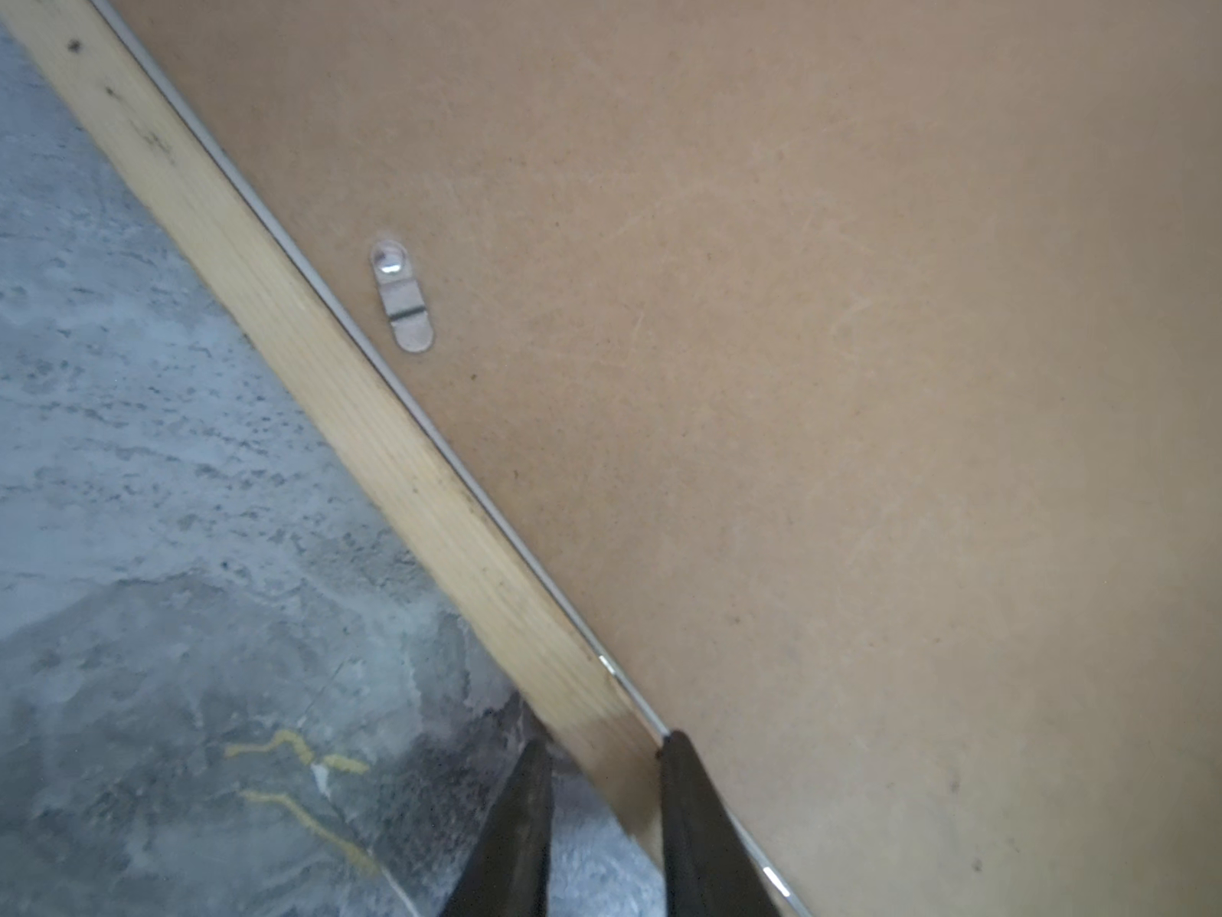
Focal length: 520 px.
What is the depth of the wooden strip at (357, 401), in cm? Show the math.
Real size ~ 1.5 cm
Opposite edges: (320, 430), (383, 382)
Size in pixels = sqrt((383 - 320)**2 + (430 - 382)**2) = 79 px
Depth = focal length * real size / size in pixels = 520 * 1.5 / 79 = 9.9 cm
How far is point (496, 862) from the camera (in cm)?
6.6
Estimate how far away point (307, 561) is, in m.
0.11
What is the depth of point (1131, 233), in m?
0.13
